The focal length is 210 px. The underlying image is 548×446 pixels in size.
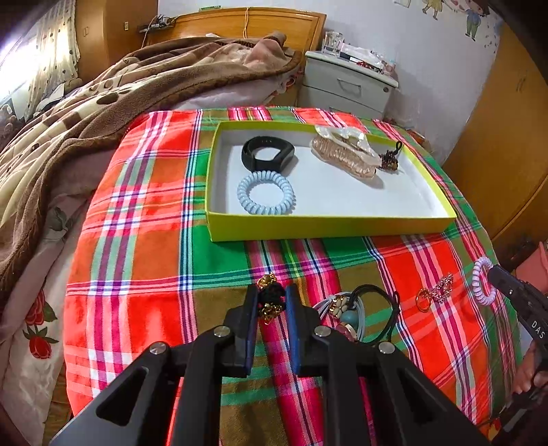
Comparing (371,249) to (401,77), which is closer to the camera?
(371,249)

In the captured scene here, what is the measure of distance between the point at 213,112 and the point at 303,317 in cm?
33.1

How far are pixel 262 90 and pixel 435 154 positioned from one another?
1.244 metres

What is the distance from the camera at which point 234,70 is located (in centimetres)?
47.3

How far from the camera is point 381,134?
0.336 m

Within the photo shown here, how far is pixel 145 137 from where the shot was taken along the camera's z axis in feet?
0.798

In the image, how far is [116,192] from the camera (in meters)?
0.180

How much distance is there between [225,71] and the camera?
0.459m

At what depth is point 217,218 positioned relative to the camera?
0.143 meters

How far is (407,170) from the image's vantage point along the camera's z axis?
0.266 m

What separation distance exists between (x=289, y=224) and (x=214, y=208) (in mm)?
65

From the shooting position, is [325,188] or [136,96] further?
[136,96]

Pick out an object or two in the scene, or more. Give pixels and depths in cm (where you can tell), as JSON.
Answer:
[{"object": "pale blue coil tie", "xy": [265, 197]}, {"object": "small dark beaded charm", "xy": [390, 159], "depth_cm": 25.2}, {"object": "brown blanket", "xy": [85, 113]}, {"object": "gold sparkly clip", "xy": [435, 293], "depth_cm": 15.5}, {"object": "black band", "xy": [269, 158]}, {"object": "yellow-green box", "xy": [328, 227], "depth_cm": 16.6}]

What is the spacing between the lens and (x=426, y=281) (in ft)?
0.554

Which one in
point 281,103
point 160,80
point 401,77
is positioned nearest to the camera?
point 160,80

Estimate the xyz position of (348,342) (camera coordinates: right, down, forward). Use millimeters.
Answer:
(29, 40, 68)

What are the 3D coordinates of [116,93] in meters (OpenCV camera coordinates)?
(-0.513, -0.474, 0.434)

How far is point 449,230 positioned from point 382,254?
0.496 ft
